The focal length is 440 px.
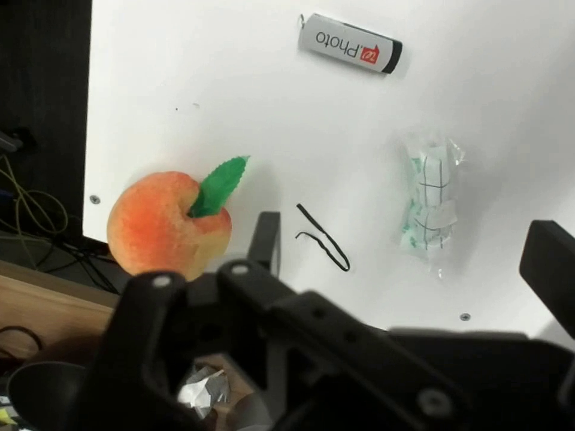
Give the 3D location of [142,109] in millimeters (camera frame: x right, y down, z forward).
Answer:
(-84, -62, 257)

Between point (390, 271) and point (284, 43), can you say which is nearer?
point (284, 43)

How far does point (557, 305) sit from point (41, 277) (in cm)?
44.4

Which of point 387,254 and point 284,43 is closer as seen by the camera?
point 284,43

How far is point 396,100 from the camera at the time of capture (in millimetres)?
241

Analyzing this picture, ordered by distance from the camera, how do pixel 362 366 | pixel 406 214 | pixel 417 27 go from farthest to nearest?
pixel 406 214
pixel 417 27
pixel 362 366

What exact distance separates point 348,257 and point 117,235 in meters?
0.145

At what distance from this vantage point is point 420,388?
69mm

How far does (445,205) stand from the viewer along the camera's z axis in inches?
10.53

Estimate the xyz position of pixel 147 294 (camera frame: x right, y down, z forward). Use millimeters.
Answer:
(-33, 19, 104)

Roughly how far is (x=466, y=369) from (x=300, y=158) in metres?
0.192

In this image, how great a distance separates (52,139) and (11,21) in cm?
29.1

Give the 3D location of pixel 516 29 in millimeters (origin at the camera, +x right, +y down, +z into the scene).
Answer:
(114, -93, 218)

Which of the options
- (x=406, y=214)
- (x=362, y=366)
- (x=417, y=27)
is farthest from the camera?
(x=406, y=214)

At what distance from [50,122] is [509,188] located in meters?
1.193

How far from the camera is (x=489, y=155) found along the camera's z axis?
0.819 feet

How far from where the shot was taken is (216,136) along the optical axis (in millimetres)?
261

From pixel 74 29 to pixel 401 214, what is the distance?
3.451 feet

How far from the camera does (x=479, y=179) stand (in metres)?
0.257

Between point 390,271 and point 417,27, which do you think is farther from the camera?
point 390,271

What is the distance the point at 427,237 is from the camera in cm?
28.0

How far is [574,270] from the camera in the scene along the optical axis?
122mm

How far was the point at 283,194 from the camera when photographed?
0.902 feet
